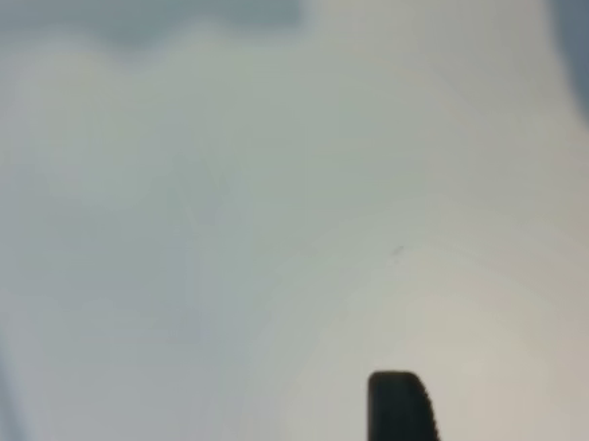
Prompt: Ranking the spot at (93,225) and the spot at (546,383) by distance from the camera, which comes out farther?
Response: spot at (546,383)

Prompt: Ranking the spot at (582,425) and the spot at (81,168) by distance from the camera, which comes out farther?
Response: spot at (582,425)

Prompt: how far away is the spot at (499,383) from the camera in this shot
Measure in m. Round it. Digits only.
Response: 0.28

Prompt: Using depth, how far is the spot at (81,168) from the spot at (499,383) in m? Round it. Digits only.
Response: 0.18

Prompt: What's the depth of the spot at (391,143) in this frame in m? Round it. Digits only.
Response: 0.25

